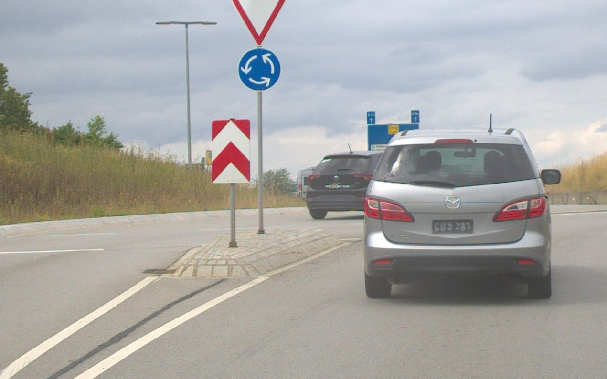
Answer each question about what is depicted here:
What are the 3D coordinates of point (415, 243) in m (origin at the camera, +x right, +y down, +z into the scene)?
(0.99, 0.47, 14.39)

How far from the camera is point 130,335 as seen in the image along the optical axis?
43.0 feet

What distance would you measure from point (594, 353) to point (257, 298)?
5036 mm

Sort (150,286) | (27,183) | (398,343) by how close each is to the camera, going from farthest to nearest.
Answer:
(27,183) → (150,286) → (398,343)

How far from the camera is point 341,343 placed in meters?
12.6

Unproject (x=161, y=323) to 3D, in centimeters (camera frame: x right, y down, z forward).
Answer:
(-121, 114, 1402)

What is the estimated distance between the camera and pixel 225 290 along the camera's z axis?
56.4 feet

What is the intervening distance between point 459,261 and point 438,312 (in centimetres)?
76

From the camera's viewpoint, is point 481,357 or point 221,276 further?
point 221,276

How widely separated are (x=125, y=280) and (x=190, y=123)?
2.13 metres

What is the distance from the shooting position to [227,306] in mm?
15393

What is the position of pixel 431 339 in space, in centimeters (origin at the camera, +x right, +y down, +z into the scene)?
(101, 117, 1283)

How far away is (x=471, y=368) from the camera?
11.2 meters

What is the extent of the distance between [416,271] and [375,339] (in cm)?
163

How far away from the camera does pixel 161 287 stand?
1768 cm

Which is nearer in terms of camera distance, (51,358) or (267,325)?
(51,358)

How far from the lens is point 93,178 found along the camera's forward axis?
4458 cm

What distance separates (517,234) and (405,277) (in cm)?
105

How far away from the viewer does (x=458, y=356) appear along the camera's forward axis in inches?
464

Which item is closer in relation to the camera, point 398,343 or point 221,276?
point 398,343

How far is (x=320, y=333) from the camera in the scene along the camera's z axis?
1324 centimetres

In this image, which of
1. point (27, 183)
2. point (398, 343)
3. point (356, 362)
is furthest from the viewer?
point (27, 183)

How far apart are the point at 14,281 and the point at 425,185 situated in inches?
215
